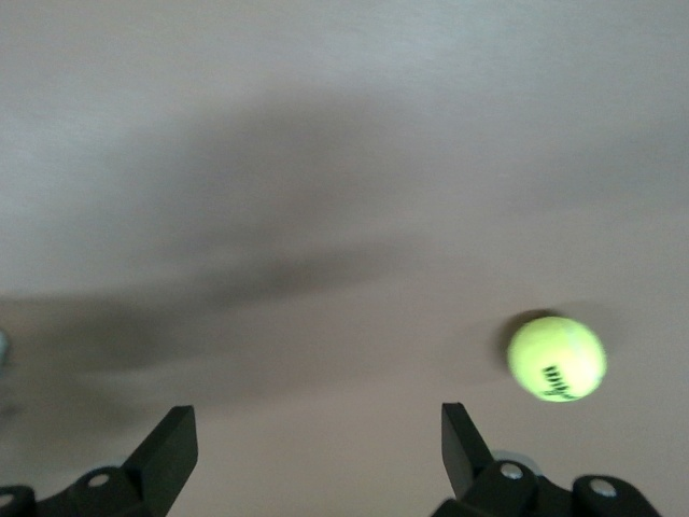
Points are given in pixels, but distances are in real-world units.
Euclidean distance the point at (382, 140) to the point at (374, 396)	9.3 inches
straight-line distance the point at (284, 74) to the point at (586, 449)	17.5 inches
closer: the point at (443, 110) or the point at (208, 274)	the point at (443, 110)
depth to the point at (382, 140)	12.0 inches
depth to the point at (284, 74)	11.5 inches
farther item, the point at (374, 396) vs the point at (223, 120)	the point at (374, 396)
depth reading for the point at (586, 449)	16.3 inches
